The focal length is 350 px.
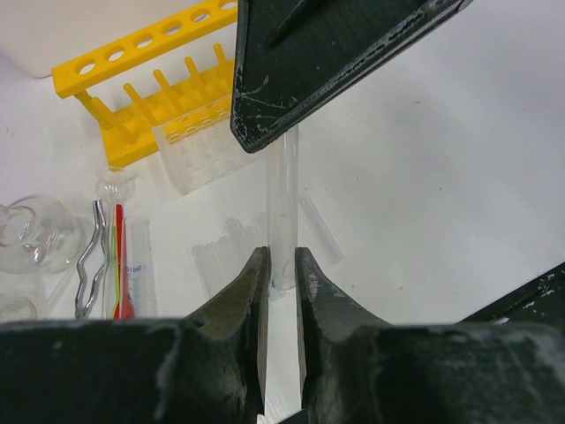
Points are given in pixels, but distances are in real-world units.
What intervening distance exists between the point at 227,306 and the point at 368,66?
2.89 inches

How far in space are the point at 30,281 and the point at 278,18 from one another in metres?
0.380

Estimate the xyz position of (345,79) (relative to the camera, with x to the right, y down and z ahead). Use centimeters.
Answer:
(1.6, -3.7, 9.8)

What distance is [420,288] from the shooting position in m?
0.292

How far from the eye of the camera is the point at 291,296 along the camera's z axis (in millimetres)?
304

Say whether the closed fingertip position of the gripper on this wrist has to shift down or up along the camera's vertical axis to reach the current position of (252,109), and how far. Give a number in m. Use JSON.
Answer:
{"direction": "up", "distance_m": 0.054}

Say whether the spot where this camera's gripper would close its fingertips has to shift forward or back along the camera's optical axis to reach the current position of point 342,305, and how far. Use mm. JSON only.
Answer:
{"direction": "back", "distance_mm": 63}

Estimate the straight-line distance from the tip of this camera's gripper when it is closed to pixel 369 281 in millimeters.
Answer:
173

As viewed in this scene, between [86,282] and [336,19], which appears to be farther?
[86,282]

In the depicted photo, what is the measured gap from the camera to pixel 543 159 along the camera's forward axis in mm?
327

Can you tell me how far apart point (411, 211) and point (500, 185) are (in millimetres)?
88

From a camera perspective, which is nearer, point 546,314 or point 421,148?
point 546,314

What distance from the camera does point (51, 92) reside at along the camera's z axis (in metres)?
0.473

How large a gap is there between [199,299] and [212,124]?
0.199 meters

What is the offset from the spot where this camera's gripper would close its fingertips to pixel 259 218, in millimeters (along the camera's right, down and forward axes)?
(-26, -12, 193)

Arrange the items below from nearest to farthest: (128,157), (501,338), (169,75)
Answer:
1. (501,338)
2. (128,157)
3. (169,75)

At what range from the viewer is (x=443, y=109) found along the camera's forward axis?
368 mm

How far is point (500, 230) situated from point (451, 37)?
25.2 centimetres

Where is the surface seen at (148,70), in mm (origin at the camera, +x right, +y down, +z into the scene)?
(-189, -191, 464)

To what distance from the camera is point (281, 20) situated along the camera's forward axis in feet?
0.328

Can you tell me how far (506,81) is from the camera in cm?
37.3

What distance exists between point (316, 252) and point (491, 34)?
1.117 ft

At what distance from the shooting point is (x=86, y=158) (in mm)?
411

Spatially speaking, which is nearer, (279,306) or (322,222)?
(279,306)

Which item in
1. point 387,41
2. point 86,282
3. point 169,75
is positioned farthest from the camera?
point 169,75

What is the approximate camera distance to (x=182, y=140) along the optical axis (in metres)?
0.394

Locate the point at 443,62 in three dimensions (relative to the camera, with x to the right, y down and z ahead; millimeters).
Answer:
(181, -173, 397)
